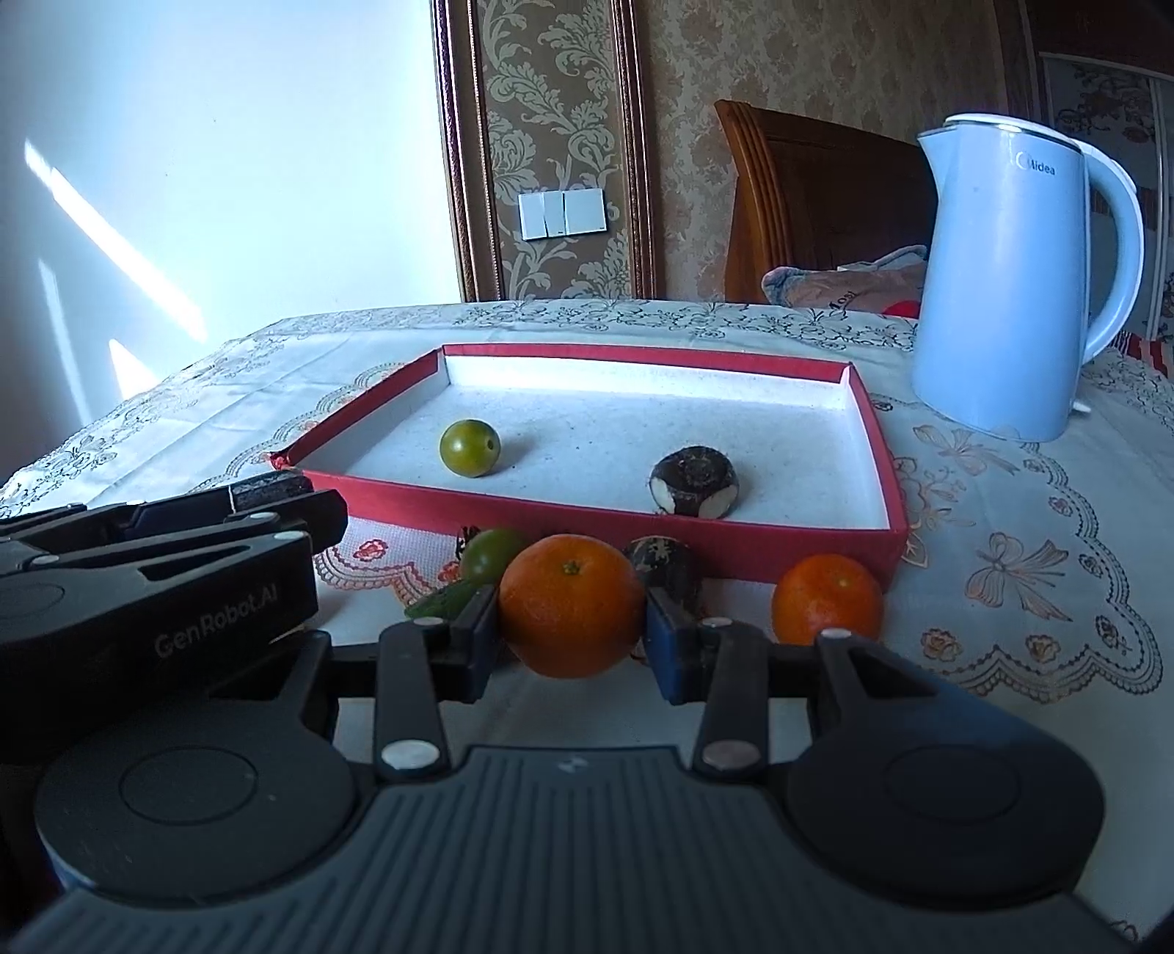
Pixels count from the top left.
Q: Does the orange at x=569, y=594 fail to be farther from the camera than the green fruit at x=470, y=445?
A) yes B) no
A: A
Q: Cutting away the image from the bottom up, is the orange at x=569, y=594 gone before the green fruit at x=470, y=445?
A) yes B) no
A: A
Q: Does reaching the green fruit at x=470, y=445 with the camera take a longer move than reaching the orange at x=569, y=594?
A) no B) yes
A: B
